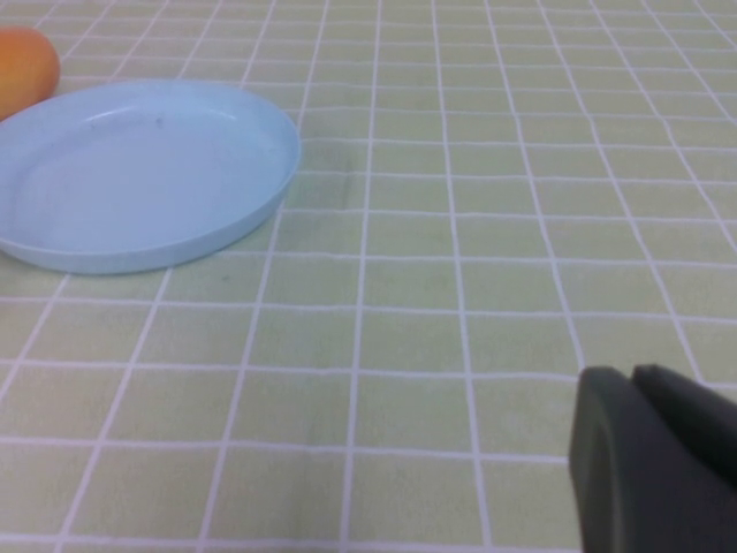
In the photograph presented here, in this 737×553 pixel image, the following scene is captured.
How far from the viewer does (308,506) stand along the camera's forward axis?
261mm

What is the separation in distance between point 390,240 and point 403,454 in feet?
0.469

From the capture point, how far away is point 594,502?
10.8 centimetres

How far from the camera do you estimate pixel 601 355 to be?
322 millimetres

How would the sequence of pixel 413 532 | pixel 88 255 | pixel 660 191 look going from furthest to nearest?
1. pixel 660 191
2. pixel 88 255
3. pixel 413 532

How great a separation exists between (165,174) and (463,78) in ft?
0.816

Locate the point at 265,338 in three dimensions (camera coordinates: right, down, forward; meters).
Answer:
(-0.047, 0.022, 0.328)

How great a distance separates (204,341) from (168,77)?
0.958ft

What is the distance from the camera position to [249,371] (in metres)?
0.312

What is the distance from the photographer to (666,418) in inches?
3.78

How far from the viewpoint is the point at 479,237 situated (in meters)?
0.390

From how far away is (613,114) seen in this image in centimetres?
50.5

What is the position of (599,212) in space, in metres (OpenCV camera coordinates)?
(0.136, -0.046, 0.410)

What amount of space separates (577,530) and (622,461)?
0.608ft

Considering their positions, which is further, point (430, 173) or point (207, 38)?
point (207, 38)

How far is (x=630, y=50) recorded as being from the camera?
0.595 meters

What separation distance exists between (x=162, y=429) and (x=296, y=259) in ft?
0.398

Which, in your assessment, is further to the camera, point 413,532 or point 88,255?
point 88,255

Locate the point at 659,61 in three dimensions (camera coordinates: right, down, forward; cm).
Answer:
(24.1, -18.9, 57.9)

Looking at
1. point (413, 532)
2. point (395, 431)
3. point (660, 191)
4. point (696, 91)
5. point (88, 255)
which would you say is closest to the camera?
point (413, 532)

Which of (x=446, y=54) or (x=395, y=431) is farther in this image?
(x=446, y=54)

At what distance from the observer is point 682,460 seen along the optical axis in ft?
0.279

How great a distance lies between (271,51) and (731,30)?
0.417 metres
